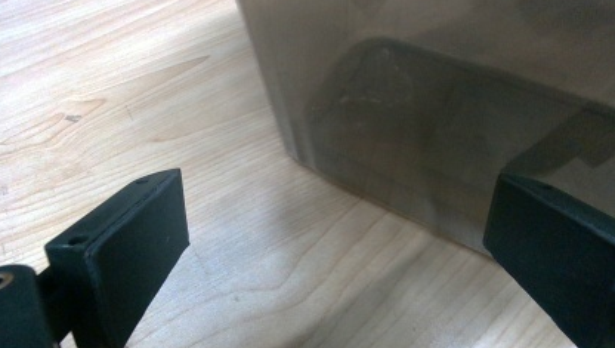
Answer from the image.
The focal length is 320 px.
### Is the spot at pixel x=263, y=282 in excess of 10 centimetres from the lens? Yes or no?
Yes

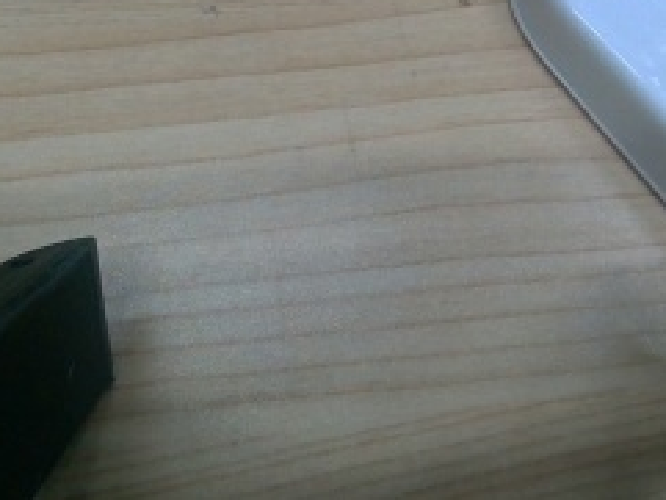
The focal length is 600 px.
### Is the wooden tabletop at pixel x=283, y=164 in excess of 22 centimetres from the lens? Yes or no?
No

